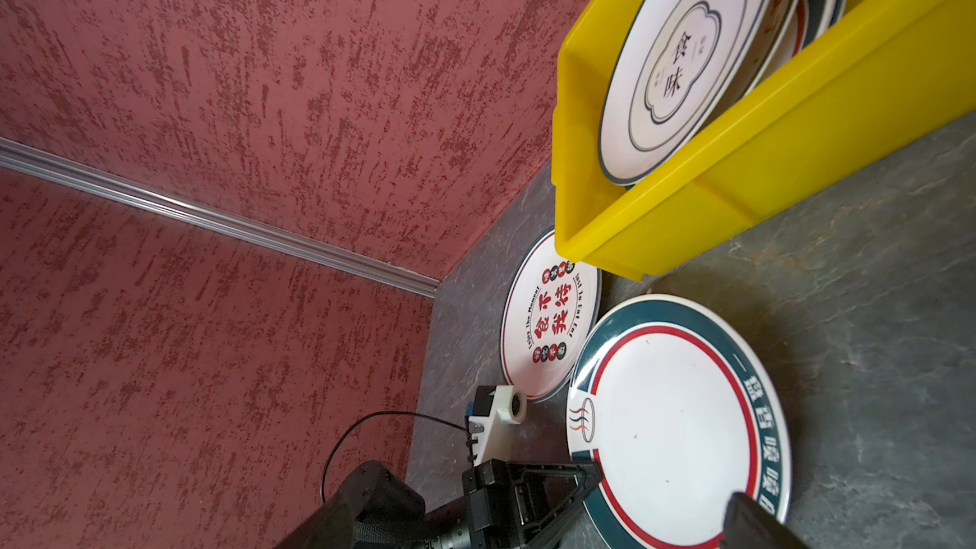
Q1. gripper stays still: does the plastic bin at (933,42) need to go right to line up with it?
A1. No

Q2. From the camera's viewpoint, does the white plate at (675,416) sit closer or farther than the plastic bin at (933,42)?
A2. Farther

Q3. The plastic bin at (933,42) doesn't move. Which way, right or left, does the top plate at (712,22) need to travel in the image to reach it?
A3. Right

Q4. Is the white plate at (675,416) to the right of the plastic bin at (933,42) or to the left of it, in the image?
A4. Left

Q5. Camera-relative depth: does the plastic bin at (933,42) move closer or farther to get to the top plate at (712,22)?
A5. Farther

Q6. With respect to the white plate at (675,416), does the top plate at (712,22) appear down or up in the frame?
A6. Up

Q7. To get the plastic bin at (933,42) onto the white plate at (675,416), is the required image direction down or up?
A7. Down

